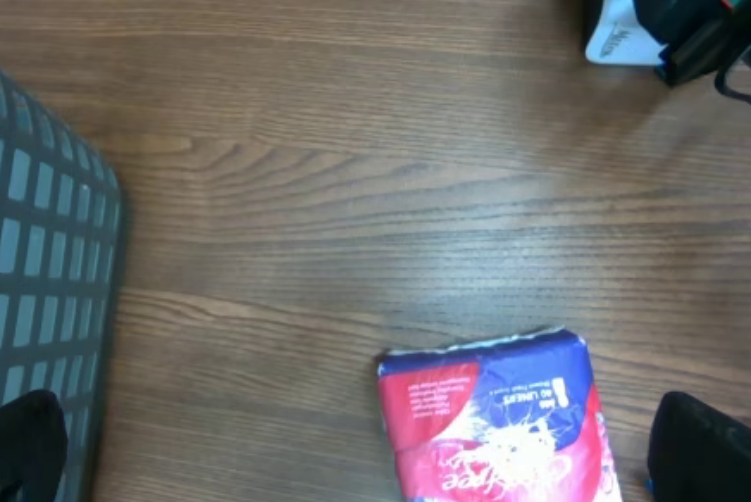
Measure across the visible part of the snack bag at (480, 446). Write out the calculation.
Actual size ≈ 12.9 cm
Opposite edges: (396, 459), (604, 428)
Size in pixels = √((604 − 396)² + (459 − 428)²) = 210 px
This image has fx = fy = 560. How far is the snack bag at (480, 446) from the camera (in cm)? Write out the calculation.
Depth = focal length × actual size / size in pixels = 560 × 12.9 / 210 = 34.4 cm
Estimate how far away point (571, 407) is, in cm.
34.1
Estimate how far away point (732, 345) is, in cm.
39.0
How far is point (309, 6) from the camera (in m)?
0.46
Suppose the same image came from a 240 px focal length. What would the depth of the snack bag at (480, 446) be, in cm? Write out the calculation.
Depth = focal length × actual size / size in pixels = 240 × 12.9 / 210 = 14.7 cm
